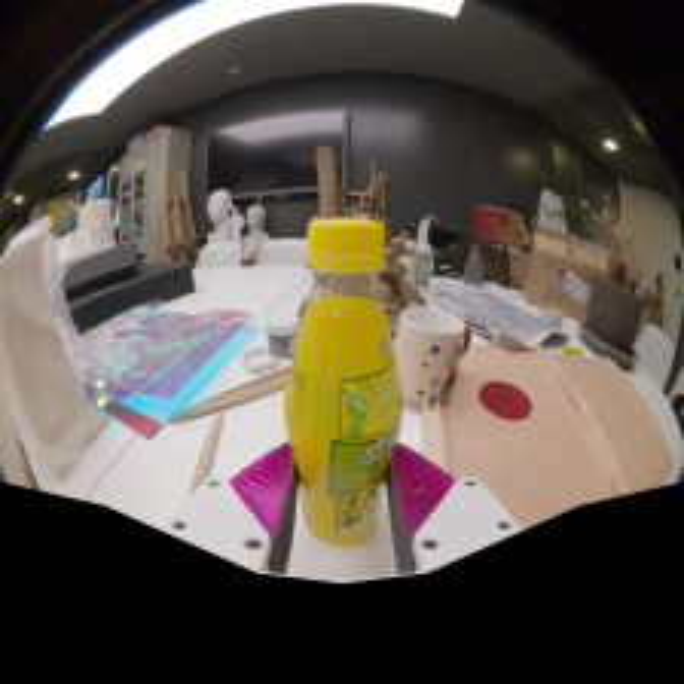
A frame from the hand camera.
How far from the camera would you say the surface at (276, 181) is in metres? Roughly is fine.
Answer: Close to 2.5m.
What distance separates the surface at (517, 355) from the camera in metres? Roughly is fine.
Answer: 0.5m or so.
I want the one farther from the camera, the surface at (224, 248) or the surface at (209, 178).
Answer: Probably the surface at (209, 178).
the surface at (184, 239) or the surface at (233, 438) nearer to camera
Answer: The surface at (233, 438) is closer to the camera.
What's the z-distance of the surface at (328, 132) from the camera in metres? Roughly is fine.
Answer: Maybe 2.2m.
